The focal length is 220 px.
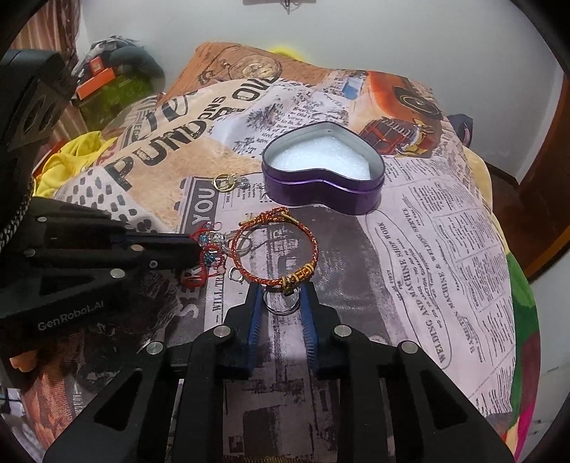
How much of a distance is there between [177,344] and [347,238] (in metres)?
0.129

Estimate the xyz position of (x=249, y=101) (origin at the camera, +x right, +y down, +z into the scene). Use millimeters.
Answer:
(-40, -187, 263)

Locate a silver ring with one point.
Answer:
(281, 303)

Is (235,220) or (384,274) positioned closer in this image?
(384,274)

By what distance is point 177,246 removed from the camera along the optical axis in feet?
0.411

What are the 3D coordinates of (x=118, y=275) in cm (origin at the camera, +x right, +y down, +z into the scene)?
(-6.5, 1.6, 7.1)

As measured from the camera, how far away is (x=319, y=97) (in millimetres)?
262

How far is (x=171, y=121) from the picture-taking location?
0.264m

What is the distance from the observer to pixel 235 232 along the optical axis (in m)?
0.159

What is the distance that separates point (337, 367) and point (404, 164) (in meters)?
0.220

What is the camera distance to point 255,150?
0.721ft

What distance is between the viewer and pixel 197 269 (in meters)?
0.138

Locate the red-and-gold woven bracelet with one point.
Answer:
(276, 249)

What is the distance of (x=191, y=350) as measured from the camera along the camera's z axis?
0.064 m

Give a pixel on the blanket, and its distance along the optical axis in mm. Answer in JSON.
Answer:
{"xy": [445, 249], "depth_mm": 135}

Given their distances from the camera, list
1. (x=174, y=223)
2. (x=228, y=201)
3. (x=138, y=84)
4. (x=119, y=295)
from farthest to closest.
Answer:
(x=138, y=84), (x=228, y=201), (x=174, y=223), (x=119, y=295)

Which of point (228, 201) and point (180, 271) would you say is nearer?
point (180, 271)

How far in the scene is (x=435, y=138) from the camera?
0.875ft

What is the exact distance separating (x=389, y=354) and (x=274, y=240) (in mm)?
105

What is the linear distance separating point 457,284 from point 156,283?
0.687 ft
